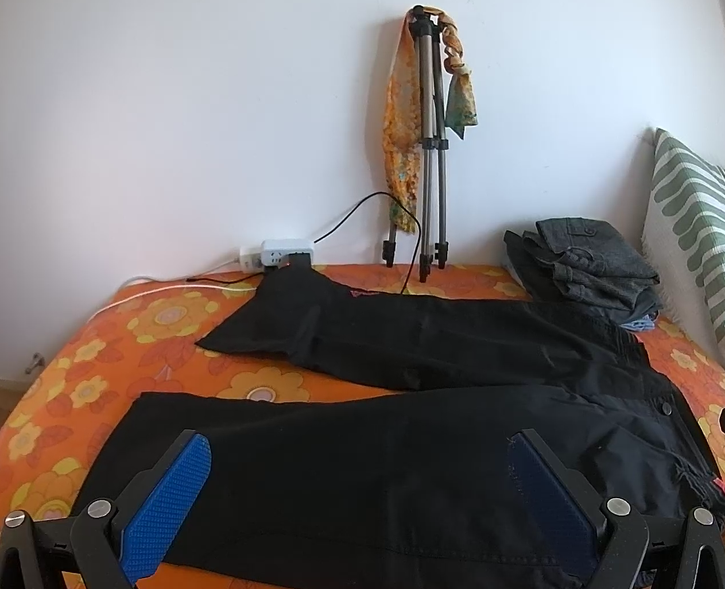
Q: Which is more close to camera, the white power strip seen at (280, 252) or the bed seen at (80, 361)?
A: The bed.
Q: Depth ordering question: the point at (332, 488) in front of the black pants seen at (424, 436) relative to the camera?
A: Yep.
Q: Q: distance between the bed seen at (80, 361) and the point at (332, 488)?
A: 44.5cm.
Q: How far from the camera would you say the point at (321, 498) is?
A: 23.7cm.
Q: What's the distance from my viewpoint to the point at (153, 259)?
A: 66.1cm.
Q: So how far is the white power strip seen at (280, 252) from the point at (321, 498)?
A: 43.9cm.
Q: Could you work out the distance between the point at (153, 259) and the black pants seen at (424, 436)?
A: 65.8cm.
Q: what depth is the point at (550, 368) at
A: 37.4cm.
